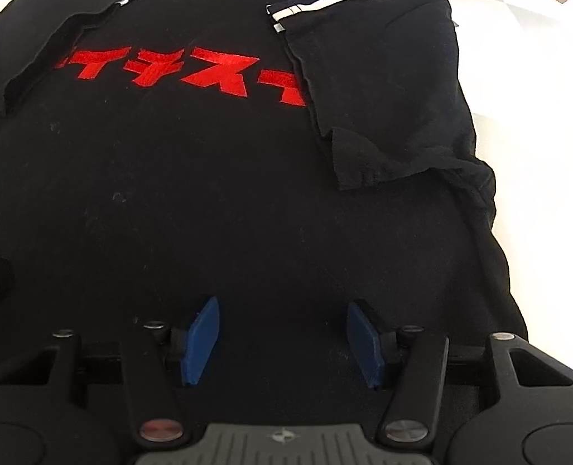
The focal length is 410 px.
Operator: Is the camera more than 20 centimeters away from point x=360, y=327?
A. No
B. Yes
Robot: A
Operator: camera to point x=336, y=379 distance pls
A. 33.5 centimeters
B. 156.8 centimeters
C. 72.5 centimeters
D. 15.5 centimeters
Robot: D
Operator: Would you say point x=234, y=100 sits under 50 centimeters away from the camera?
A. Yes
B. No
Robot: A
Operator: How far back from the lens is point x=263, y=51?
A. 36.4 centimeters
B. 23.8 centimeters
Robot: B
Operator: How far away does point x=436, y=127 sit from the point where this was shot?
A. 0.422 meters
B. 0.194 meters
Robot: B
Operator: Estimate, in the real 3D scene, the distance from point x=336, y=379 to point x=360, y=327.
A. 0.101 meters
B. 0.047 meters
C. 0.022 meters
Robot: B
